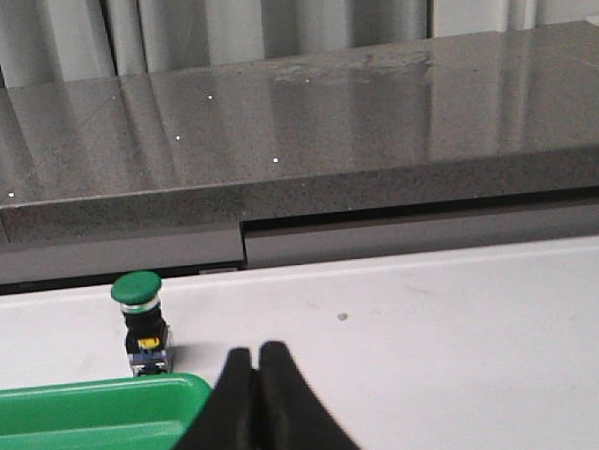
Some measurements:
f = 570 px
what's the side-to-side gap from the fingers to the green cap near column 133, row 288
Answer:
9.2 cm left
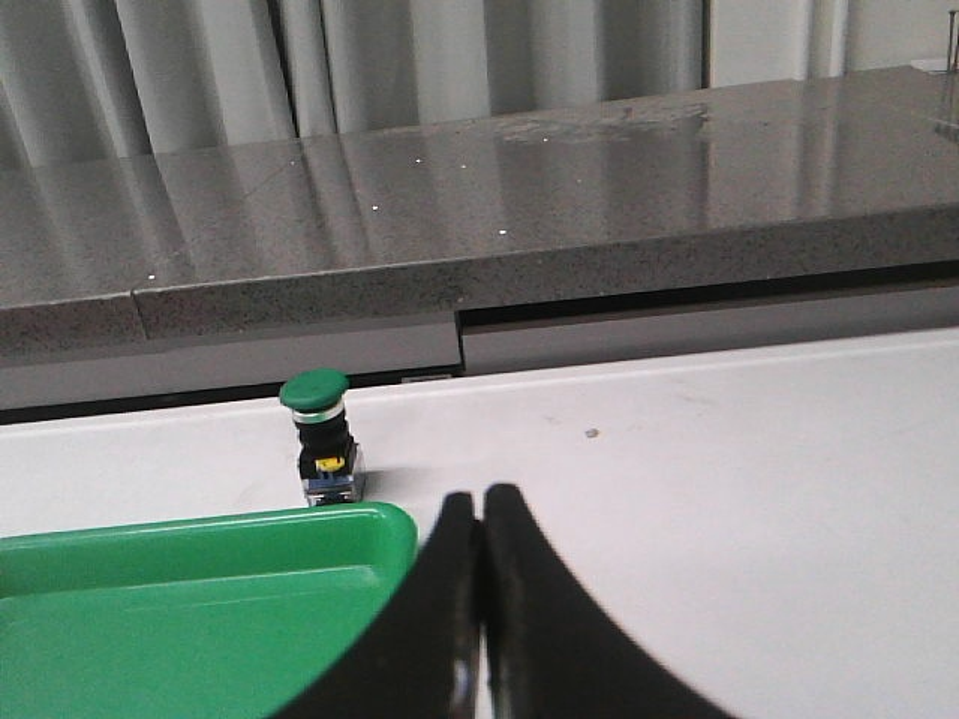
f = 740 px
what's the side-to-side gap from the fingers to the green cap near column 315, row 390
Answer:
9.3 cm left
